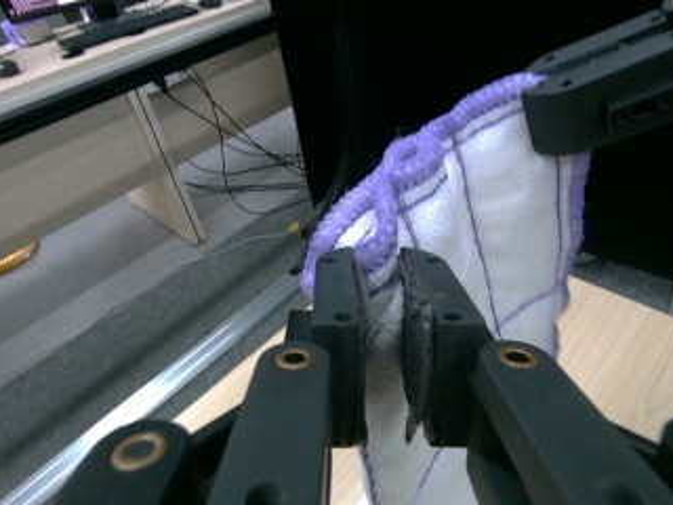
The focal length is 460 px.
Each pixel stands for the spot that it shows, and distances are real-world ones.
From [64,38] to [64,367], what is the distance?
0.975 m

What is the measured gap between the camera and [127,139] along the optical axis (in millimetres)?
1397

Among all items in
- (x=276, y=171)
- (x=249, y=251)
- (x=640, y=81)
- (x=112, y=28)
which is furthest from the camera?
(x=276, y=171)

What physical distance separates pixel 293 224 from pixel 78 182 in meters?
0.714

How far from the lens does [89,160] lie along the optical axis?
52.89 inches

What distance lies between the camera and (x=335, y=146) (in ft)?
4.805

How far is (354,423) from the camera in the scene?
7.6 cm

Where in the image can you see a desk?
(22, 85)

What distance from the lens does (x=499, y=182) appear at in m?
0.137

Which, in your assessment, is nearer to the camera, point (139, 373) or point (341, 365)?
point (341, 365)

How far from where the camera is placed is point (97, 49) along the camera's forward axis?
1.274 metres

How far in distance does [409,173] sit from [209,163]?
7.006 ft

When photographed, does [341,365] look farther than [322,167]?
No

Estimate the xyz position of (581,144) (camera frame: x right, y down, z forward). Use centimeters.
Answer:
(6.8, -3.0, 12.6)

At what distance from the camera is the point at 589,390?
42.9cm

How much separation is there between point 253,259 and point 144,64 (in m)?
0.786

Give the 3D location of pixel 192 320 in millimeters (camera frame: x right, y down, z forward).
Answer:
(-448, 212, 1421)

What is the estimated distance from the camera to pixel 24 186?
4.081 feet
